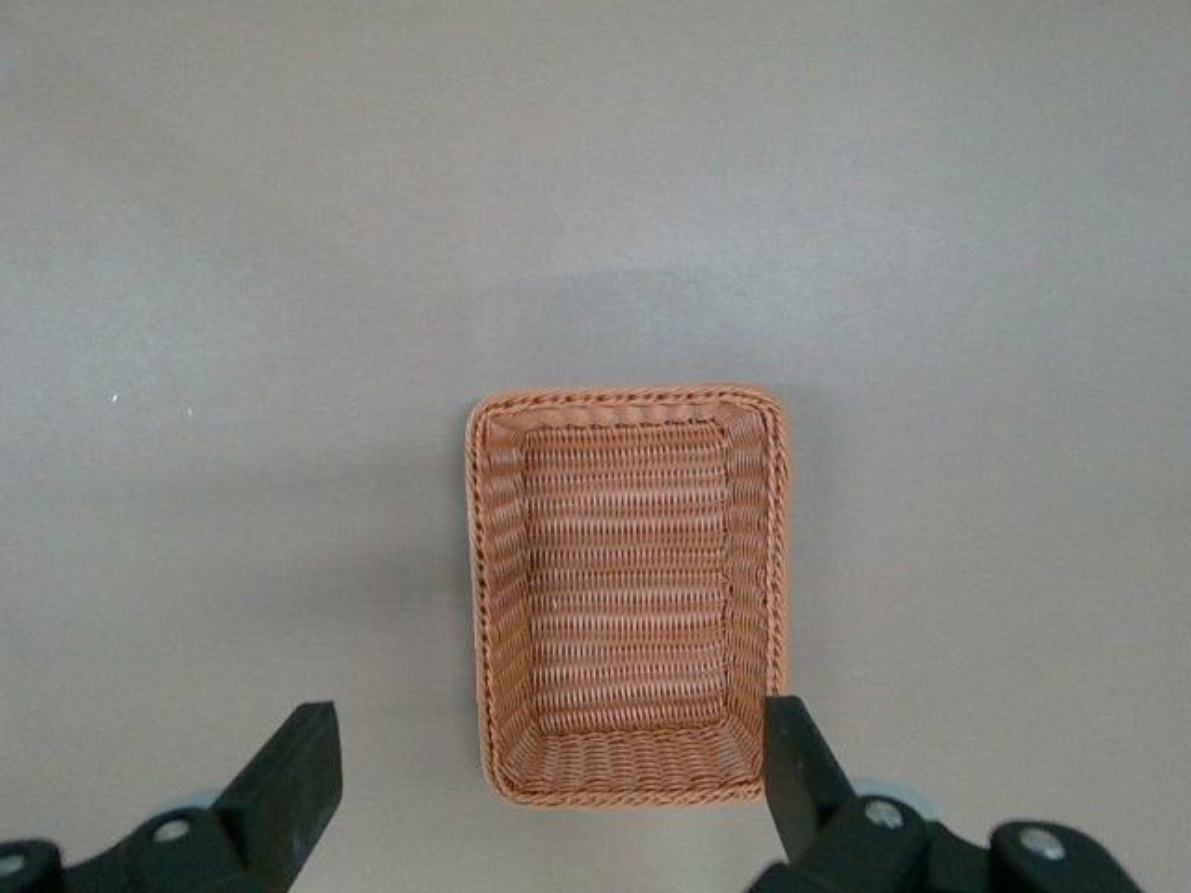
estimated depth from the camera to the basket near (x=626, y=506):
60.0 centimeters
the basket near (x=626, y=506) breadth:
24.0 centimeters
